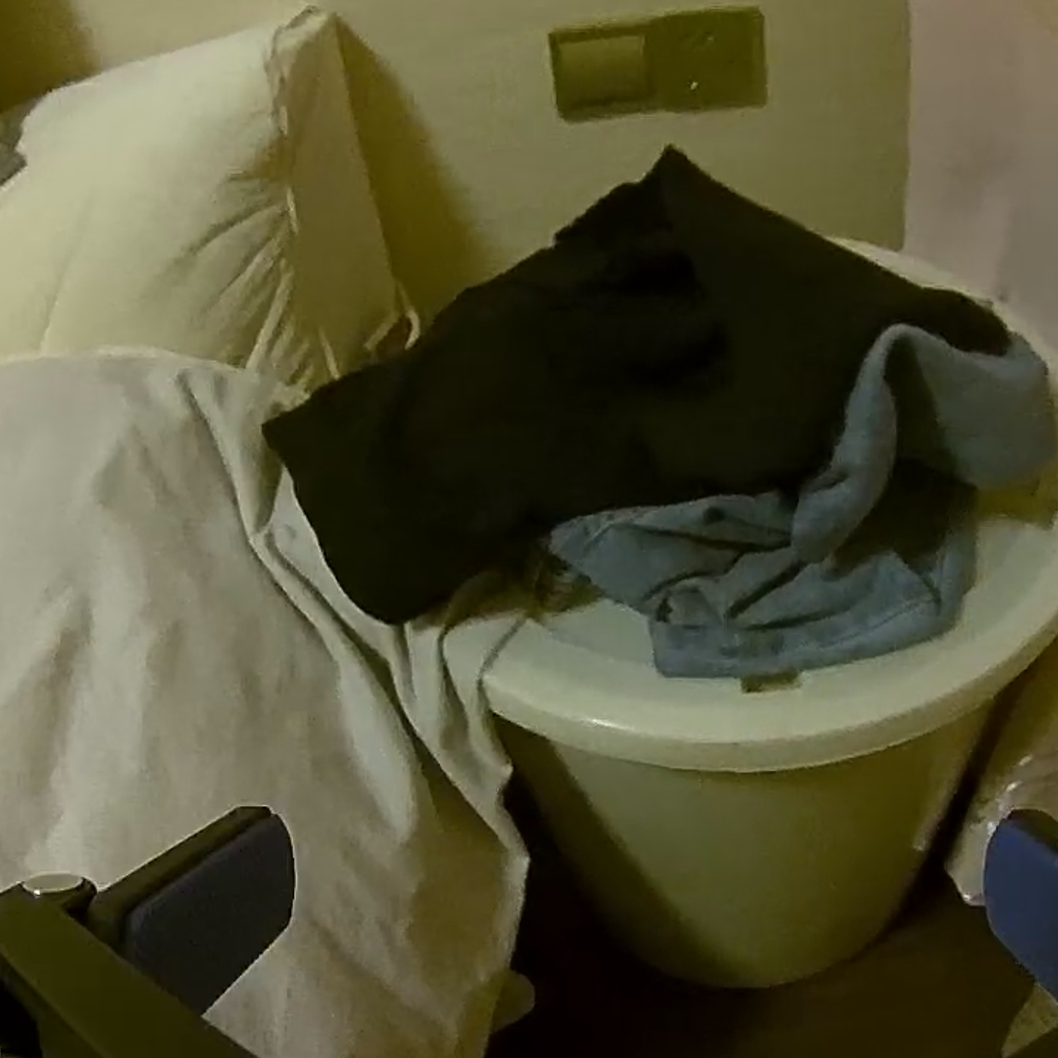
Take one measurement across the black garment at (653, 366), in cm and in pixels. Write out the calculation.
True span ≈ 33.7 cm
Edge pixels: (336, 574), (838, 246)
Span in pixels = √((838 − 336)² + (574 − 246)²) = 600 px
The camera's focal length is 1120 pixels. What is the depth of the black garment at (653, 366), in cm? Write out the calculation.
Depth = focal length × true span / span in pixels = 1120 × 33.7 / 600 = 62.9 cm
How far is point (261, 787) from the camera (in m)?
0.547
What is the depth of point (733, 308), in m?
0.578
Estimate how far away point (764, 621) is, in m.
0.583
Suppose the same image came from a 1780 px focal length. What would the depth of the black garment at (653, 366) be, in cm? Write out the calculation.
Depth = focal length × true span / span in pixels = 1780 × 33.7 / 600 = 100.0 cm
